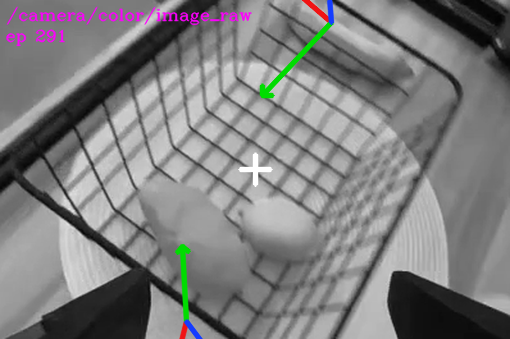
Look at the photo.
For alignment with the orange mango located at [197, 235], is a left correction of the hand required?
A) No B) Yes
B

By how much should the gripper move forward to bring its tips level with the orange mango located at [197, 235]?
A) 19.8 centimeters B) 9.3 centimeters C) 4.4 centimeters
A

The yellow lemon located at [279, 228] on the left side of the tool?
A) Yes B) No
B

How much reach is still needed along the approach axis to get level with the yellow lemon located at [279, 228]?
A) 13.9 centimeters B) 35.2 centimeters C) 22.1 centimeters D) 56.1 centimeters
C

